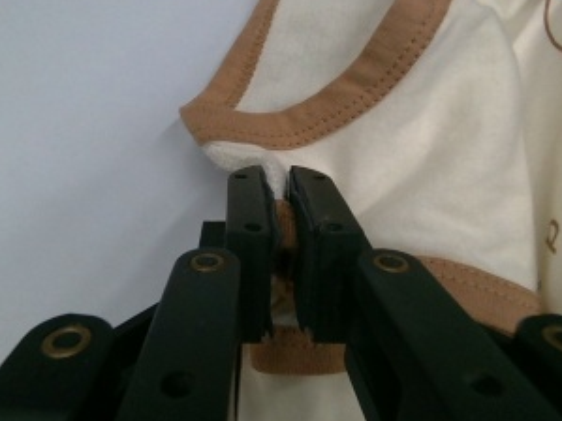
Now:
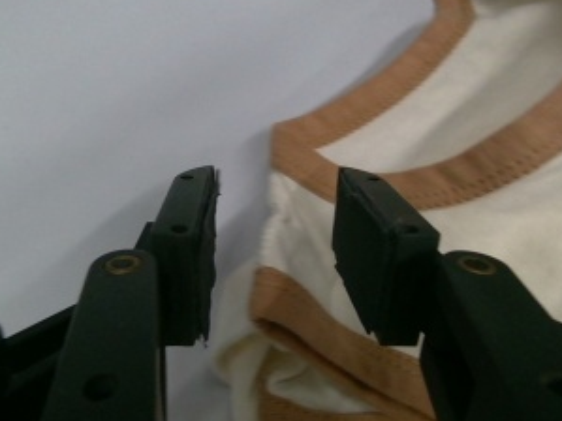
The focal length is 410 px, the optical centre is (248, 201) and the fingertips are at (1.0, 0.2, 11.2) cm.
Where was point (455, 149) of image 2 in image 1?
[354, 50]
